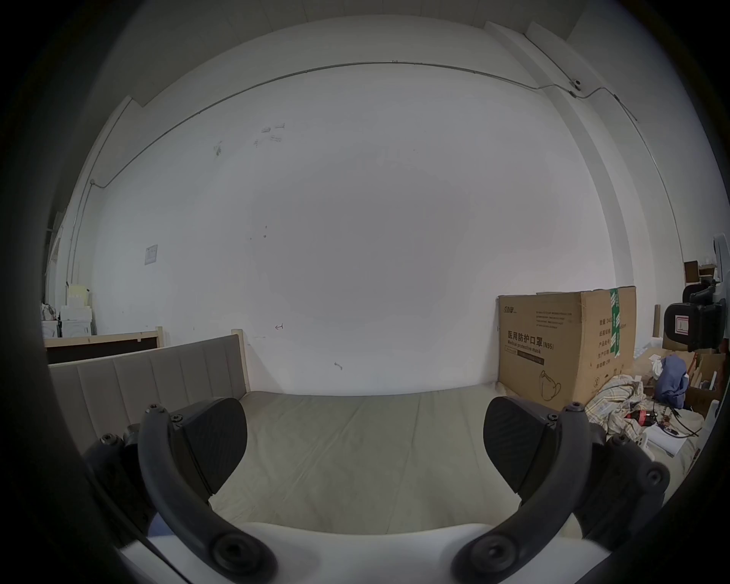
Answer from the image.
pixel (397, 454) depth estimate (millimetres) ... 561
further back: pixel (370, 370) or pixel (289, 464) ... pixel (370, 370)
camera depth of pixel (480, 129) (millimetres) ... 1121
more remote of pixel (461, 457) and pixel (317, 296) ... pixel (317, 296)
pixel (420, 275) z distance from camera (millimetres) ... 1125
